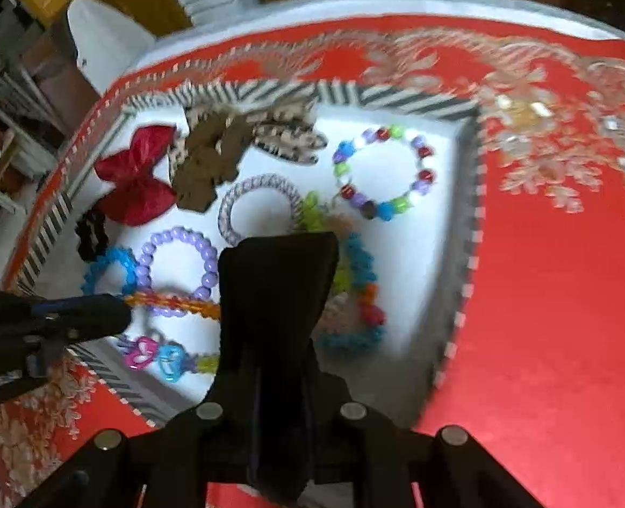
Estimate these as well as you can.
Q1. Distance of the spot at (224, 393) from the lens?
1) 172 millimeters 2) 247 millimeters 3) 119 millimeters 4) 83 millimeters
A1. 4

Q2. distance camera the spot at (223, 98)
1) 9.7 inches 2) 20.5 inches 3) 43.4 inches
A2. 1

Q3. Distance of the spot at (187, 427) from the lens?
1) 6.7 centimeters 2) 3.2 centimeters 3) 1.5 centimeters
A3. 1

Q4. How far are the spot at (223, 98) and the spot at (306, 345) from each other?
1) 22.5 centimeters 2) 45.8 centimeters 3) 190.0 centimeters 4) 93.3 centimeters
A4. 1

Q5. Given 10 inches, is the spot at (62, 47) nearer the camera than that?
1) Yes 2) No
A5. 2

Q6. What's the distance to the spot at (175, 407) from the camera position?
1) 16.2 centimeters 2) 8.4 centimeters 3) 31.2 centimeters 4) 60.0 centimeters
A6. 1

